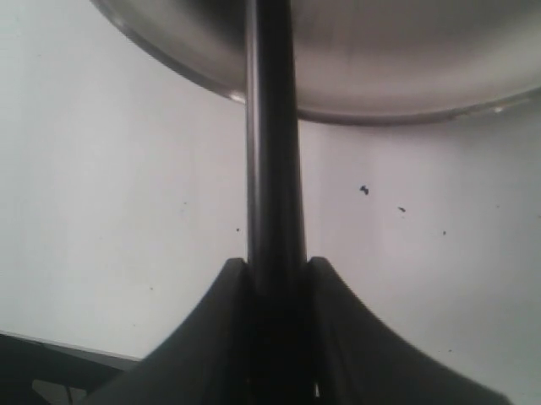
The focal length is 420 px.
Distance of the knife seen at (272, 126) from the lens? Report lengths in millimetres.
Somewhere near 109 millimetres.
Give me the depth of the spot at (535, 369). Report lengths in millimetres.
Maybe 144 millimetres.
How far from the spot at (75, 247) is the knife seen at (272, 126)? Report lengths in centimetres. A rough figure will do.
My estimate is 11 centimetres.
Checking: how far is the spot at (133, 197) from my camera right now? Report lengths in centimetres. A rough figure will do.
Around 17 centimetres.
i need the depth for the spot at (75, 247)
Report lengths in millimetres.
The camera is 171 millimetres from the spot at (75, 247).
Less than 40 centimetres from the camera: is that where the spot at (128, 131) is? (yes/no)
Yes
